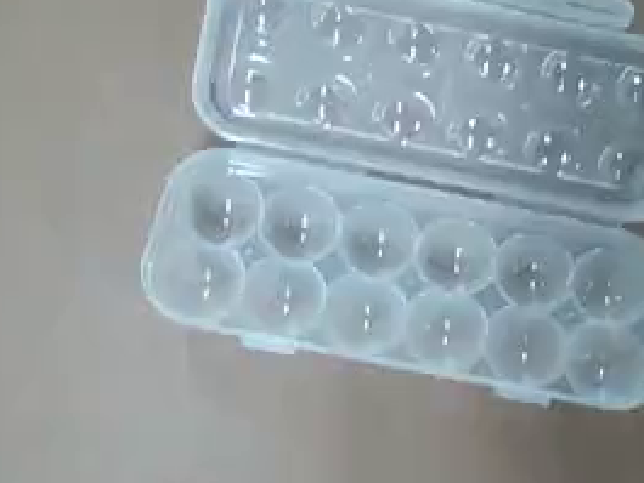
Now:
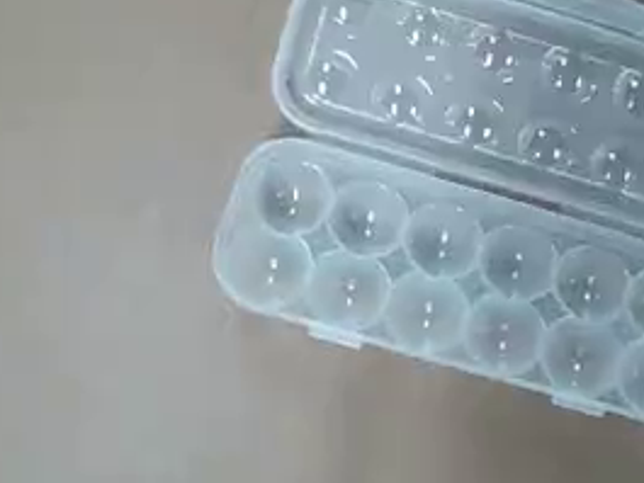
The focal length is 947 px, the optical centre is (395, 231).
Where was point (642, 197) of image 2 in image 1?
[579, 179]
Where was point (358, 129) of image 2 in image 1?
[284, 135]
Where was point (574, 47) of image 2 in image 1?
[496, 33]
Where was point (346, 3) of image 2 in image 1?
[263, 10]
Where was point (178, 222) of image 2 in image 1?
[115, 243]
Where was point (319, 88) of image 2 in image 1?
[244, 97]
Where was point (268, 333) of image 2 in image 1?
[214, 347]
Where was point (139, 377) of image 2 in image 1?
[90, 401]
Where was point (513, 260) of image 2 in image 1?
[453, 256]
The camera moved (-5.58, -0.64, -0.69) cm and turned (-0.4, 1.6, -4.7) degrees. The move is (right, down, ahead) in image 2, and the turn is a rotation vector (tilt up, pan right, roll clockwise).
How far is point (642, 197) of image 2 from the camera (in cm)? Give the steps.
Match in image 1: (579, 179)
Lens distortion: small
Corrected for the turn = (579, 179) rotated by (0.4, -1.6, 4.7) degrees = (556, 187)
Disparity in x = 556 - 642 = -86 px
Pixels from centre = 556 - 395 = 161 px
Depth = (focal length · move right - pixels from centre · move ahead) / disparity = (947 · (-5.58) - 161 · (-0.69)) / (-86) = (-5284.26 - (-111.09)) / (-86) = -5173.17 / (-86) = 60.2 cm
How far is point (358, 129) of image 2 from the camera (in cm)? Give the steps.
Match in image 1: (284, 135)
Lens distortion: small
Corrected for the turn = (284, 135) rotated by (0.4, -1.6, 4.7) degrees = (266, 118)
Disparity in x = 266 - 358 = -92 px
Pixels from centre = 266 - 395 = -129 px
Depth = (focal length · move right - pixels from centre · move ahead) / disparity = (947 · (-5.58) - (-129) · (-0.69)) / (-92) = (-5284.26 - 89.01) / (-92) = -5373.27 / (-92) = 58.4 cm
